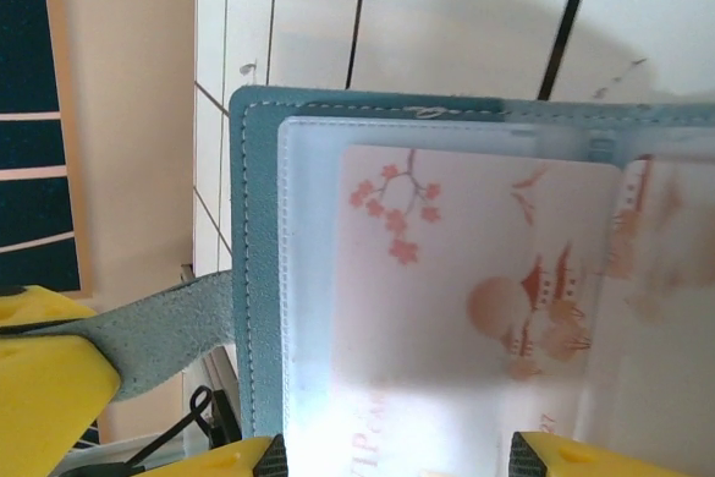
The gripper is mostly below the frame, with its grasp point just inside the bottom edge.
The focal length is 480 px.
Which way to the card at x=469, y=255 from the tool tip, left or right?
Right.
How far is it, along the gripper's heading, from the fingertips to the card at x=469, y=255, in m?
0.022 m.
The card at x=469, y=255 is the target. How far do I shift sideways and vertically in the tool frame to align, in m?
0.015 m to the right; 0.033 m up.
